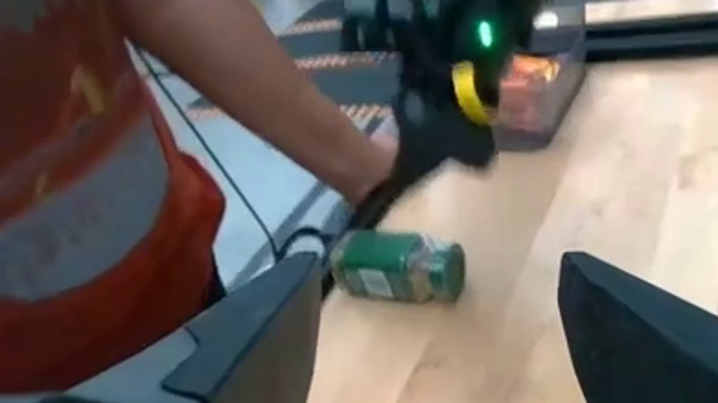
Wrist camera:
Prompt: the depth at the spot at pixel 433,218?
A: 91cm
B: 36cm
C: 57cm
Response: C

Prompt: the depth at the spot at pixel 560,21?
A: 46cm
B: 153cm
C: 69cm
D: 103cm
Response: C

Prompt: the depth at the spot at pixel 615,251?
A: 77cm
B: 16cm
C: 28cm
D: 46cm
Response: D

